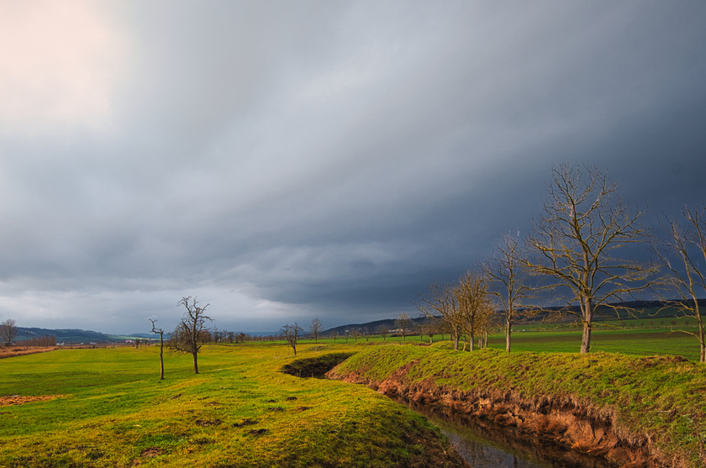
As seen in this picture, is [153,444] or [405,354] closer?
[153,444]

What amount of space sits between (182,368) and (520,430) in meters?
41.7

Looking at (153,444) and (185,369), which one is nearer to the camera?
(153,444)

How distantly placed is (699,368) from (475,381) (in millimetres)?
14977

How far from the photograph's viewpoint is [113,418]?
18.0 meters

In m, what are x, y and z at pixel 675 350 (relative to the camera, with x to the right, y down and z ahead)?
(47.49, 19.41, 67.30)

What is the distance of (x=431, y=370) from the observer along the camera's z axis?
126 feet

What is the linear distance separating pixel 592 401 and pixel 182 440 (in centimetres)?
1996

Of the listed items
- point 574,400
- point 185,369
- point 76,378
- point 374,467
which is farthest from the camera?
point 185,369

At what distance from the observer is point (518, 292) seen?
147 feet

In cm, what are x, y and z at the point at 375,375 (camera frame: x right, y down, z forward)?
(218, 1648, 4588)

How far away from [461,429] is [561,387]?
6.16 meters

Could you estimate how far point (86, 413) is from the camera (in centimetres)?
2033

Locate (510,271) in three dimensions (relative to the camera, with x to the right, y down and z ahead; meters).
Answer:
(15.77, 5.30, 46.66)

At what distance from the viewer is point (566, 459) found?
1956 cm

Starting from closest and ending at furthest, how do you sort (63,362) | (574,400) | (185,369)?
(574,400) → (185,369) → (63,362)

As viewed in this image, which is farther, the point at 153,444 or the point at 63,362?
the point at 63,362

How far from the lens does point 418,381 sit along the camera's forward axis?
38208 millimetres

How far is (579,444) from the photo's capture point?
20866mm

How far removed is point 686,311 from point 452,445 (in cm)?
1806

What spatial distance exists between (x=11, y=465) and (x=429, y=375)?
32.0 metres

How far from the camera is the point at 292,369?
165ft

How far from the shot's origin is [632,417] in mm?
19159
